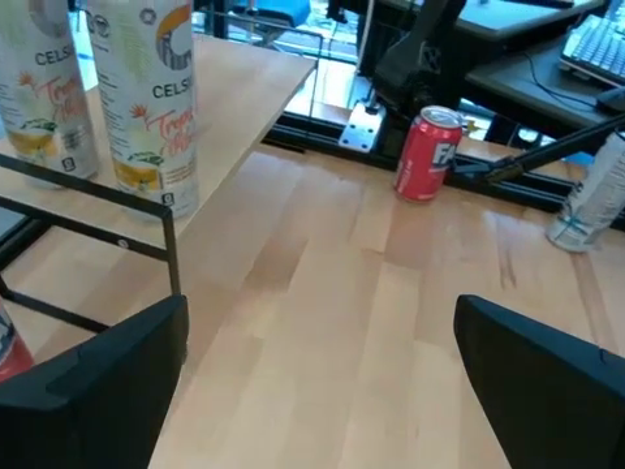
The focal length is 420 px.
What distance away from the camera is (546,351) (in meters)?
0.076

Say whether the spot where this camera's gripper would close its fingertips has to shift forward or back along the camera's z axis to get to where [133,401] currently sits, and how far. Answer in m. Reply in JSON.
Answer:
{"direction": "back", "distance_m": 0.035}

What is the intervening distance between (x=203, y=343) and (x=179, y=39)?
0.897ft

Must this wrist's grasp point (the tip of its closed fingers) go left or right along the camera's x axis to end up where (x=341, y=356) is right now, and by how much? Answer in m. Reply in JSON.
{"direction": "right", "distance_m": 0.026}

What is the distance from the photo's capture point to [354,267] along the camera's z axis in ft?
1.643

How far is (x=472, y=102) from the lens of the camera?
88.4 centimetres

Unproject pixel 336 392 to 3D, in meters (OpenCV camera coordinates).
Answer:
(0.021, 0.142, 0.380)

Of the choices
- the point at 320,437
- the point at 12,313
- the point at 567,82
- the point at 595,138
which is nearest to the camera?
the point at 320,437

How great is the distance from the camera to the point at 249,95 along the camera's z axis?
0.465m

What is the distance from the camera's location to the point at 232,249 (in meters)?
0.492

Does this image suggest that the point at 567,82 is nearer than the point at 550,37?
Yes

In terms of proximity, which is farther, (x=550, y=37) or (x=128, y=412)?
(x=550, y=37)

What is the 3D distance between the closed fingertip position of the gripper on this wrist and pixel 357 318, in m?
0.345

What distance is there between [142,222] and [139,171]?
0.048 m

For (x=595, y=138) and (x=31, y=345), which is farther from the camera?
(x=595, y=138)

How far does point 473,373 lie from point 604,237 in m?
0.641

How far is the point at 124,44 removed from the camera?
0.209 metres

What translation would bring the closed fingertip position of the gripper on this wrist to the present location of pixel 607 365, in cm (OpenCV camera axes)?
(4.6, 0.1, -3.9)

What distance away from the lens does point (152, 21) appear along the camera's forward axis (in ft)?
0.672

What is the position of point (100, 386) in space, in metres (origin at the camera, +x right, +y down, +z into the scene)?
(-0.033, 0.024, 0.064)

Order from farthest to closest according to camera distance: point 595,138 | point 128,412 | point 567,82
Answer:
point 567,82 > point 595,138 > point 128,412

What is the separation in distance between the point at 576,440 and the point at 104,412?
7.6 cm

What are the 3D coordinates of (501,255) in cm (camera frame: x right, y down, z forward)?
(24.0, 2.8, 55.6)

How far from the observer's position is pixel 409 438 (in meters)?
0.360

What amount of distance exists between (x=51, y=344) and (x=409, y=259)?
397 mm

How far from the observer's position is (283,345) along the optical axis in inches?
16.01

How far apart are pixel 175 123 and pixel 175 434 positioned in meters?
0.244
